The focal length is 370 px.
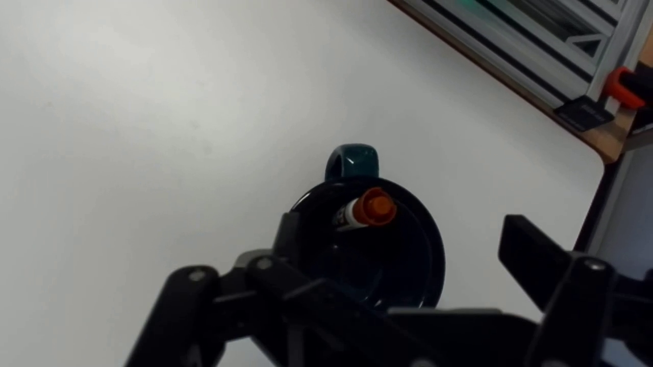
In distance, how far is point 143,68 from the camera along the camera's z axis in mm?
308

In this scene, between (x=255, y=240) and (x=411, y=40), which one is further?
(x=411, y=40)

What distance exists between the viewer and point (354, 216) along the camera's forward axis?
0.683ft

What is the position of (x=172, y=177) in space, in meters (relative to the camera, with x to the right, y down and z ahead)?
(-0.123, -0.006, 0.296)

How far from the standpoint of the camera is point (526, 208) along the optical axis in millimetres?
352

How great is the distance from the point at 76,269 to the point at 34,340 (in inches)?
2.02

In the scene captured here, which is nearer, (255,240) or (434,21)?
(255,240)

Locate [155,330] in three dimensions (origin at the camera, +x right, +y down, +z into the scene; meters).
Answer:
(-0.040, 0.034, 0.087)

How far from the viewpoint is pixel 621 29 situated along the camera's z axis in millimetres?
369

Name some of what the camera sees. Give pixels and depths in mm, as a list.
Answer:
- curved orange-red handle [617, 88]: 343 mm

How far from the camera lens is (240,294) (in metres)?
0.11

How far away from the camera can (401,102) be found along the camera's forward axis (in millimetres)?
348

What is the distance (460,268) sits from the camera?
0.33 m

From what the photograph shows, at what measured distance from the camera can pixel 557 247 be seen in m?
0.13

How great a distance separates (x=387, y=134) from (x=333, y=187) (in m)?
0.13

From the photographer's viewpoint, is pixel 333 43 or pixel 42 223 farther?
pixel 333 43

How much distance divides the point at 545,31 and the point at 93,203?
0.42 meters

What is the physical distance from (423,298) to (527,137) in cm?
22.9
